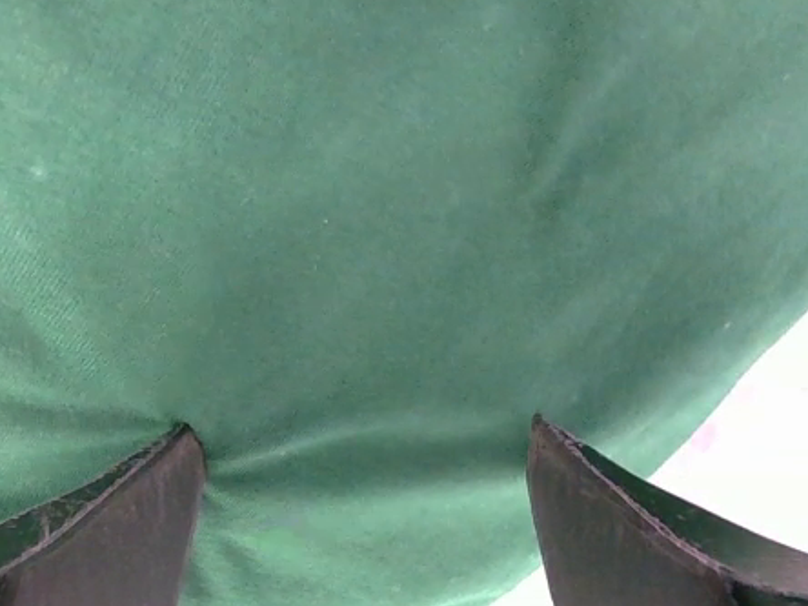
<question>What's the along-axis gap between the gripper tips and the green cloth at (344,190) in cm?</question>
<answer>1.0cm.</answer>
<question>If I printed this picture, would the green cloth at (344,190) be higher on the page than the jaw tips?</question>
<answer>Yes.</answer>
